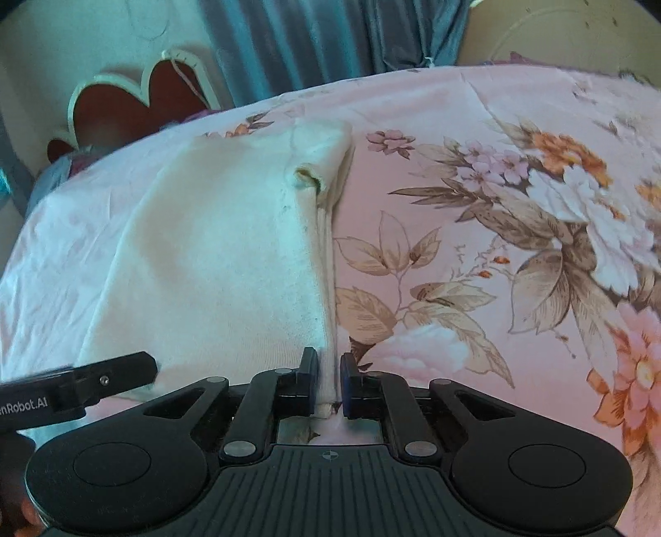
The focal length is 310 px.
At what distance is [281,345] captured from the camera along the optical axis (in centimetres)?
15.9

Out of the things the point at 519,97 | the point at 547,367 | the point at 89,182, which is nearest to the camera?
the point at 547,367

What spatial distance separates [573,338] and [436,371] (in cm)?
8.5

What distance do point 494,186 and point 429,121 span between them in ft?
0.42

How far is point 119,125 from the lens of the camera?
1316 mm

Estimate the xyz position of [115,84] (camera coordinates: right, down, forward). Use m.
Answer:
(-1.201, -1.120, 1.124)

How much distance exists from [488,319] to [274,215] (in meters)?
0.14

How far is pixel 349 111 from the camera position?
334 mm

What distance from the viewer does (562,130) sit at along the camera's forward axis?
0.24m

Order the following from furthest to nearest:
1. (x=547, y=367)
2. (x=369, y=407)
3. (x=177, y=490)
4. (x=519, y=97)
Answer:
(x=519, y=97) > (x=547, y=367) > (x=369, y=407) > (x=177, y=490)

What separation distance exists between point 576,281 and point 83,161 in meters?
2.00

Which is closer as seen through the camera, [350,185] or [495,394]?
[495,394]

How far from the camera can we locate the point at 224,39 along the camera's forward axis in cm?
105.1

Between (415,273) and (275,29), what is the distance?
1.48 meters

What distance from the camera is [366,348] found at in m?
0.16

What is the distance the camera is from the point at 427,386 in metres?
0.14

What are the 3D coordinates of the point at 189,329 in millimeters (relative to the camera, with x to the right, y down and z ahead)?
(-84, 27, 170)

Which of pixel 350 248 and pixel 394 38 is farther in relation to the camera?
pixel 394 38

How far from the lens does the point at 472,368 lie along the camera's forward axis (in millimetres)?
139

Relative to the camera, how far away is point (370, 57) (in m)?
1.16

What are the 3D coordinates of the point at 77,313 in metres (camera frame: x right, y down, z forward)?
(-0.259, 0.029, 0.235)

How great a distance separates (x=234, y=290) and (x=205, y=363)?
0.05 meters

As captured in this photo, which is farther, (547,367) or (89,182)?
(89,182)
